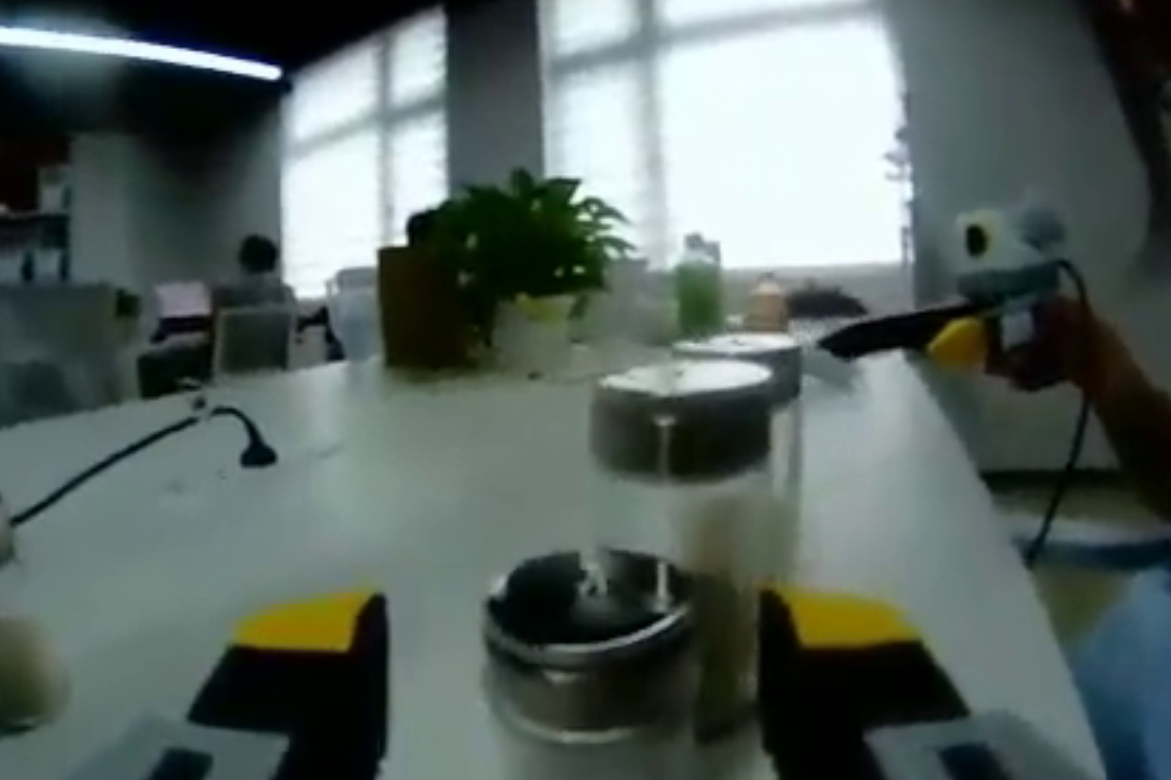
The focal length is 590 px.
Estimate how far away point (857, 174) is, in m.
2.237
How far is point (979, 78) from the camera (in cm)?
190.4
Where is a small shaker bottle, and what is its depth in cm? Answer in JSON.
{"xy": [684, 492], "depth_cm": 15.5}
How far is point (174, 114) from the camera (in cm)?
419.7
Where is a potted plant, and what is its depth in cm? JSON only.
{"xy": [525, 245], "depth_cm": 104.6}
